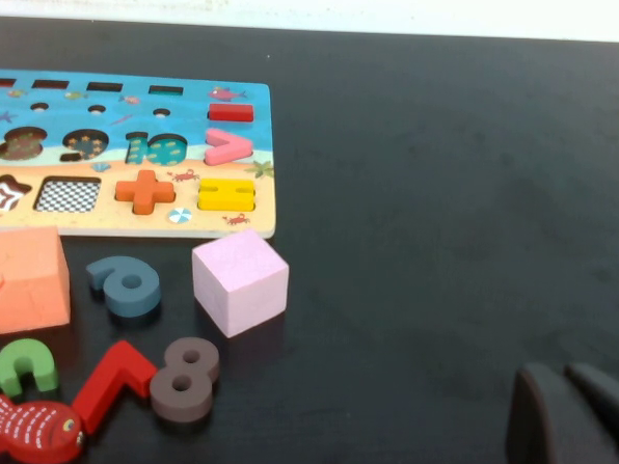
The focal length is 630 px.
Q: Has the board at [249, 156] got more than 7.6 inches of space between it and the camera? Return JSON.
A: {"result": true}
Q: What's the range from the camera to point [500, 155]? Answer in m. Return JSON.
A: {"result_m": 0.407}
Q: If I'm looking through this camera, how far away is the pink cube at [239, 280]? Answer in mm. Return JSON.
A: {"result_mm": 258}
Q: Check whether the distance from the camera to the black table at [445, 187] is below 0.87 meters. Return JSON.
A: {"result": true}
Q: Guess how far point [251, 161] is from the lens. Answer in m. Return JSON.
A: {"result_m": 0.364}
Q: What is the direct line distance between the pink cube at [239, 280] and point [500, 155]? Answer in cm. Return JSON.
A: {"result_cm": 22.3}
